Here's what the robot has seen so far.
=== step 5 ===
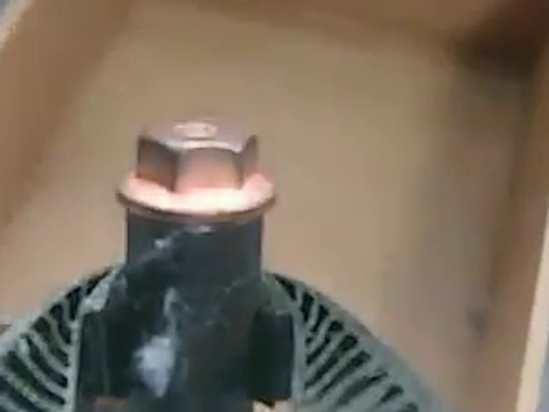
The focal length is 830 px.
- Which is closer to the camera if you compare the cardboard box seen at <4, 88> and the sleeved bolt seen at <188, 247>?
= sleeved bolt
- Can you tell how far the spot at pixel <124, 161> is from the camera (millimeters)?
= 316
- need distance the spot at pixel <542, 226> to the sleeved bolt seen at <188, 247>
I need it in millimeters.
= 155
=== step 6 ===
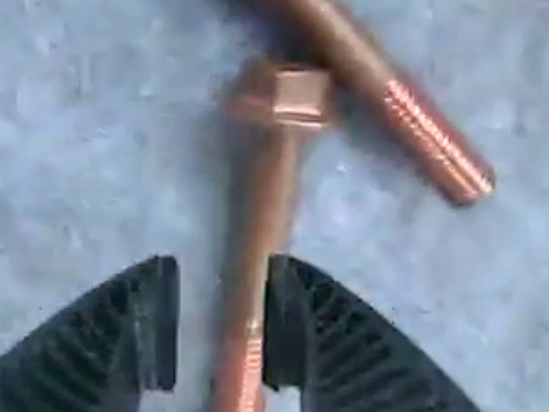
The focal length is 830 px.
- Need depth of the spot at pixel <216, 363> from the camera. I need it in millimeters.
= 152
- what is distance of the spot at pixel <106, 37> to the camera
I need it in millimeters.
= 138
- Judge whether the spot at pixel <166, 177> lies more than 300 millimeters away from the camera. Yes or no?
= no
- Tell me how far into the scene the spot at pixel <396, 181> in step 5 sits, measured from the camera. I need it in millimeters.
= 310
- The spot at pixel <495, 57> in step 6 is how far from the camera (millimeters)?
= 143
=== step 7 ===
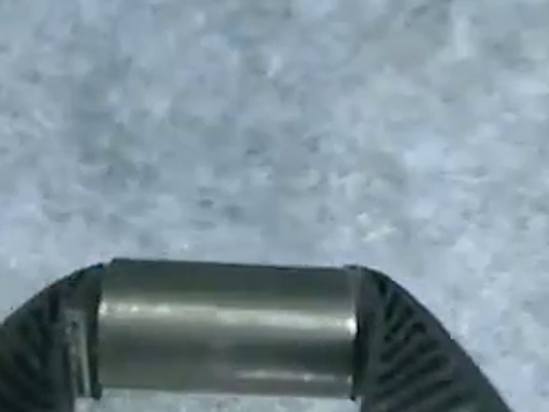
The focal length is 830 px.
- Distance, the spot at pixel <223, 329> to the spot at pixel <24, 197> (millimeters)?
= 42
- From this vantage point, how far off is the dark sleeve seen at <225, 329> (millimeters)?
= 110
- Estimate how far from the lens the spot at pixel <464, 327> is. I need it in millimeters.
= 145
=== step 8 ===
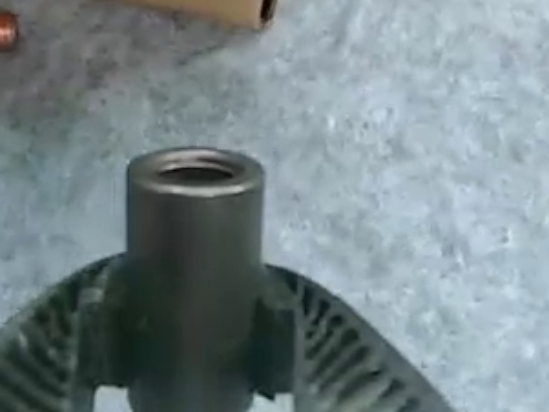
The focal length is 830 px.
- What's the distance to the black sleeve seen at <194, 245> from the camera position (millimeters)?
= 107
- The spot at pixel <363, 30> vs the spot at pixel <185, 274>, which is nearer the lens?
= spot at pixel <185, 274>
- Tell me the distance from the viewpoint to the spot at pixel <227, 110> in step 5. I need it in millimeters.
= 326
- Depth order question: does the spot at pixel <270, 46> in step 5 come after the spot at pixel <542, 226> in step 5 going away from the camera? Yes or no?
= yes
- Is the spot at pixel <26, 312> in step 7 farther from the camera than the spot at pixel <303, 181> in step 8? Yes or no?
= no
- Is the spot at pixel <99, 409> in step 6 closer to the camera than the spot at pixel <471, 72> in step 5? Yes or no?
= yes
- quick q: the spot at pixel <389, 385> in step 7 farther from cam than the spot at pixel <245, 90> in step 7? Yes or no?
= no
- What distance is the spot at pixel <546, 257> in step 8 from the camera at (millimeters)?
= 177
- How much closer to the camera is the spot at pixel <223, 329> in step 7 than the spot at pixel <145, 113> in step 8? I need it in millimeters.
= 68
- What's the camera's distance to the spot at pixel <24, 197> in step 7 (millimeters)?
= 130
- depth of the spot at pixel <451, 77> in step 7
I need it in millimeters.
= 128
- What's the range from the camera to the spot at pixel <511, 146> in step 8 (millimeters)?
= 185
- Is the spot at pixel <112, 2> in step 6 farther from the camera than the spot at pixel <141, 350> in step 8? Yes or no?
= yes
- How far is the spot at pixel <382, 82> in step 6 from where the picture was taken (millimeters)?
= 133
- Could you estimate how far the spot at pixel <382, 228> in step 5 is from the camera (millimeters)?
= 301
